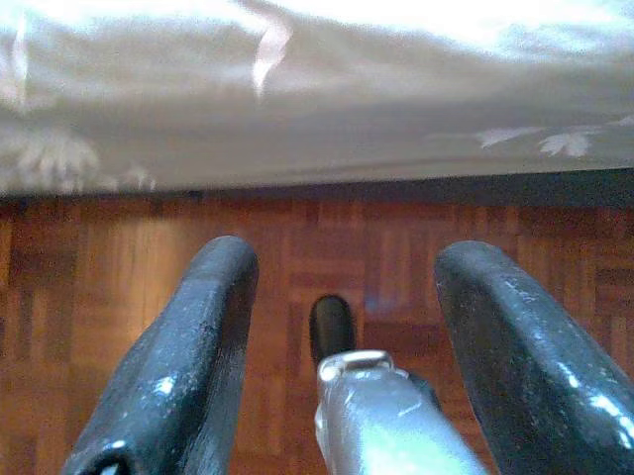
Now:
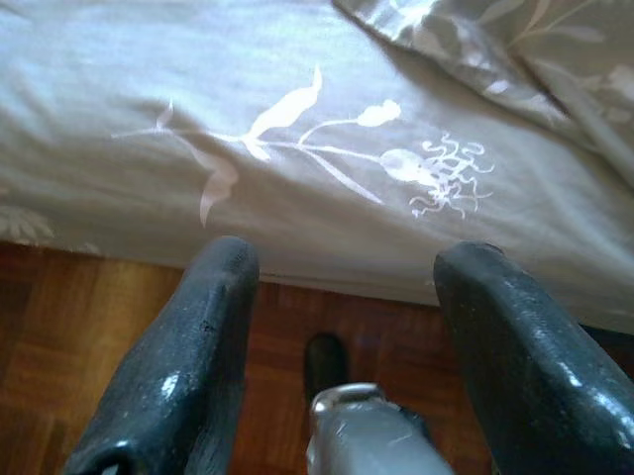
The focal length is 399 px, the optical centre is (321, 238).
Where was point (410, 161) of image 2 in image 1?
out of view
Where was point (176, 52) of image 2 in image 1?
out of view
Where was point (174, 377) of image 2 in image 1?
on the gripper
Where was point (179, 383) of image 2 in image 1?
on the gripper
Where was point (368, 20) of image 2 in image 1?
out of view
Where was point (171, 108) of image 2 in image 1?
out of view
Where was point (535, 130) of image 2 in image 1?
out of view
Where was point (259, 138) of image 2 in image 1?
out of view
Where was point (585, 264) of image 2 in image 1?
out of view
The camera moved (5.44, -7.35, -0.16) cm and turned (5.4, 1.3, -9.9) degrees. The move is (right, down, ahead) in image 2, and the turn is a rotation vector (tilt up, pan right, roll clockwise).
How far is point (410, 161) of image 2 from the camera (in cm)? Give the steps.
Match in image 1: out of view, so can't triangulate
Depth ≈ 26.9 cm
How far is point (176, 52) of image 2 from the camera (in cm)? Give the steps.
Match in image 1: out of view, so can't triangulate
Depth ≈ 28.9 cm
